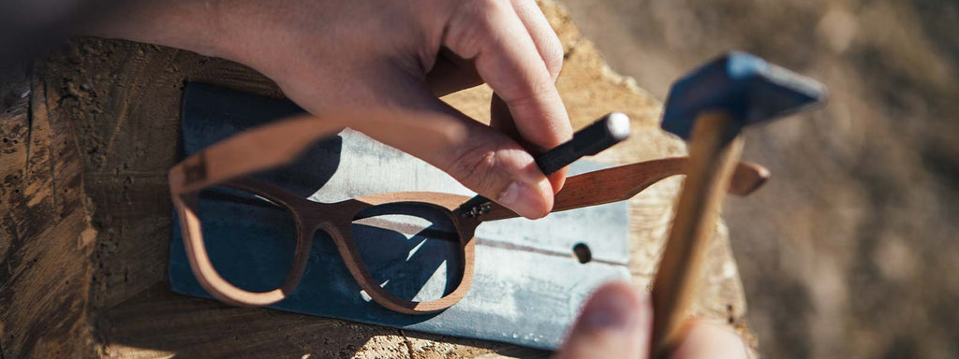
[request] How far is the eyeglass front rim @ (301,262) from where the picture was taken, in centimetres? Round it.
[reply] About 50 cm.
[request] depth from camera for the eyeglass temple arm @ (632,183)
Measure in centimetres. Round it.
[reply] About 54 cm.
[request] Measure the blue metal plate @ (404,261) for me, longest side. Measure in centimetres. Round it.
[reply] About 23 cm.
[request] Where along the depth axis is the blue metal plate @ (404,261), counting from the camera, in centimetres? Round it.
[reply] About 55 cm.
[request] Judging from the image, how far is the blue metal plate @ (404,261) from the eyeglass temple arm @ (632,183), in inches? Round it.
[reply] About 5 in.
